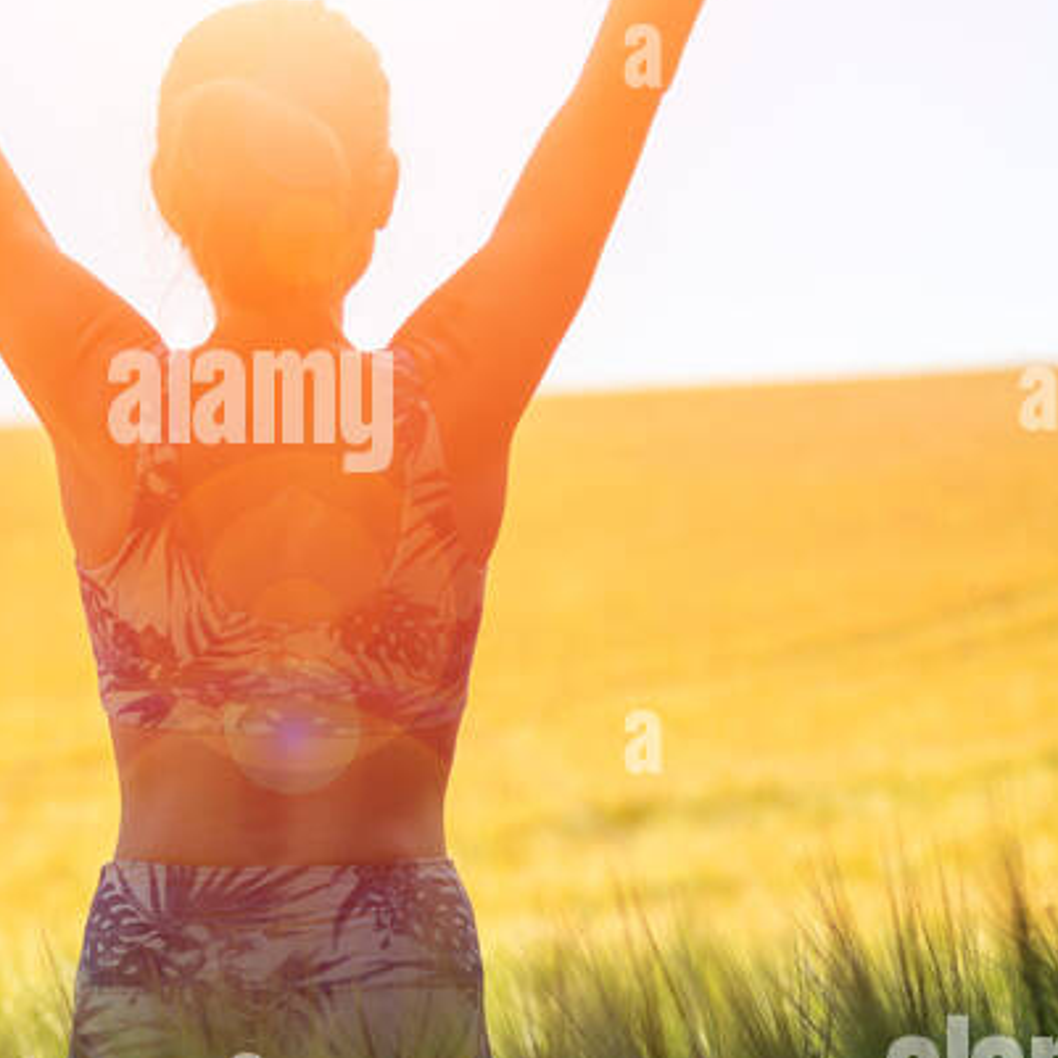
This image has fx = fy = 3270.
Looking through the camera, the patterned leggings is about 2.31 metres away.
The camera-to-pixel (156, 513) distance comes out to 2.89 metres.
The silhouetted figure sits 2.89 metres from the camera.
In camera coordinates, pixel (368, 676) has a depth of 2.92 metres.
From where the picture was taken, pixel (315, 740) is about 2.90 metres away.
